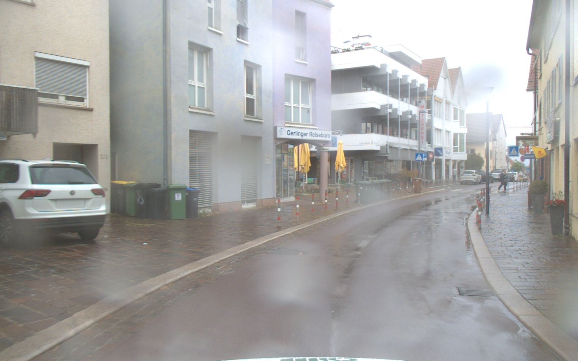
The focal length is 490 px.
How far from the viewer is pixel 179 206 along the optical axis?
1500cm

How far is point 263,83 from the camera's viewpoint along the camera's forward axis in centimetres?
2029

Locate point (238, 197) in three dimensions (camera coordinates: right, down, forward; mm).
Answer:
(-2134, 724, 18711)

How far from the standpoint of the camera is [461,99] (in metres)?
72.9

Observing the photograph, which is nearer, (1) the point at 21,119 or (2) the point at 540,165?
(1) the point at 21,119

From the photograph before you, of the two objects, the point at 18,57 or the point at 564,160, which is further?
the point at 564,160

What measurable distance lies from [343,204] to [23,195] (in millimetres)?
15907

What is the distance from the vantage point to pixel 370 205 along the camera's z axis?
920 inches

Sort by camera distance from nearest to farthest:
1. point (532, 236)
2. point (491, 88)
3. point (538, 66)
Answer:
point (532, 236) < point (491, 88) < point (538, 66)

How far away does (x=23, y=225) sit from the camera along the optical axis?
9.03m

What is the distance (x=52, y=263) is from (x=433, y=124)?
171 ft

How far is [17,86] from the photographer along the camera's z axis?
12.2 meters

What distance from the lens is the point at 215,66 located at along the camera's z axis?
689 inches

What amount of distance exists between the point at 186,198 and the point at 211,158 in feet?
9.47

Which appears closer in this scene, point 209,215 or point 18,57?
point 18,57

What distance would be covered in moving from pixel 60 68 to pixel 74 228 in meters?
7.61

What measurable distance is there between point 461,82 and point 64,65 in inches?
2654

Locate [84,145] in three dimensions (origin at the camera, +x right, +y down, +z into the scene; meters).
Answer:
(-7.16, -1.04, 16.60)

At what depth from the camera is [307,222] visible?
49.4 feet

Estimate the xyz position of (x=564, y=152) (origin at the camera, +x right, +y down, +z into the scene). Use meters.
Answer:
(8.47, -0.75, 15.19)

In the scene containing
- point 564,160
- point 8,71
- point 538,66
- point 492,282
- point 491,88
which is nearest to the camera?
point 492,282

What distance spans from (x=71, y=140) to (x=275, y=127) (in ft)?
28.8

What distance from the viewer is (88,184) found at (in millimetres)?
9686
